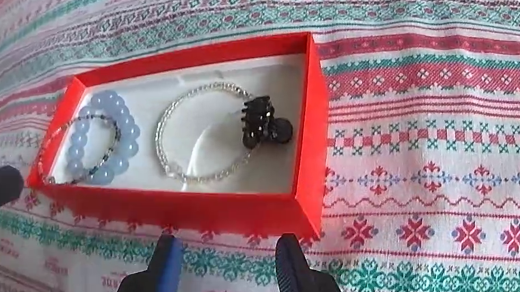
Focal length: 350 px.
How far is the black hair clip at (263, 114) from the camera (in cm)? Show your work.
Real span ≈ 2.2 cm
Edges: (261, 96), (268, 141)
Apparent span = √((268 - 261)² + (141 - 96)²) = 46 px
Distance from the camera = focal length × real span / apparent span = 350 × 2.2 / 46 = 16.7 cm
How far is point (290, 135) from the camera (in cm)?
16.3
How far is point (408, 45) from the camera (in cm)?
19.2
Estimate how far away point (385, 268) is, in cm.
14.5
